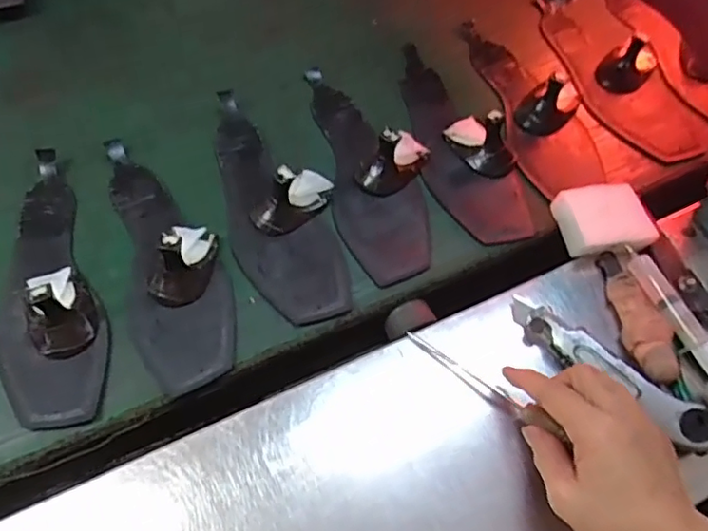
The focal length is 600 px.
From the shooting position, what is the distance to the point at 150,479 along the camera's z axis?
0.412 metres

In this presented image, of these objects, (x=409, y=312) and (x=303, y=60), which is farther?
(x=303, y=60)

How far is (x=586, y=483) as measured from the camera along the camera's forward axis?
1.145ft

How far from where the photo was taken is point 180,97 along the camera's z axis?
616mm

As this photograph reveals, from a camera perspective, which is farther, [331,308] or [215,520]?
[331,308]

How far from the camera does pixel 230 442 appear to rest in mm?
424

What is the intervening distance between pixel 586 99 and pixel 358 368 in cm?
39.5

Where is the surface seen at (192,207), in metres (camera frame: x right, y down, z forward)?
(-0.148, -0.053, 0.550)

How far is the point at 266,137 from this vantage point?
59.2 cm

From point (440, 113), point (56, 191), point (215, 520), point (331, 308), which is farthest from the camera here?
point (440, 113)

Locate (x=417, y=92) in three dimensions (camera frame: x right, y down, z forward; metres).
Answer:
(0.067, -0.182, 0.631)

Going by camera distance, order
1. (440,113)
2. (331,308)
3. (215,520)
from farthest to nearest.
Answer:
(440,113) > (331,308) > (215,520)

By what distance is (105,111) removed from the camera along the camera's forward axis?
606 millimetres

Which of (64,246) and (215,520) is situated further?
(64,246)

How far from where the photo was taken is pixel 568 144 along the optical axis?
0.595 m

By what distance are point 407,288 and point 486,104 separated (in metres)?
0.233

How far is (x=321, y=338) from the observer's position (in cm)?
49.3

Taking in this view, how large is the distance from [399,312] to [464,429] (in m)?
0.116

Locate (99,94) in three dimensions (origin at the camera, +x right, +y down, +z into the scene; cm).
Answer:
(-26.3, -17.7, 62.2)

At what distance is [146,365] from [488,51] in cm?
48.6

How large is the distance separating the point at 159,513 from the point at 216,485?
4.0cm

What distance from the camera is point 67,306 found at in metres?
0.478

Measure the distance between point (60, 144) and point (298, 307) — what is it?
0.972 ft
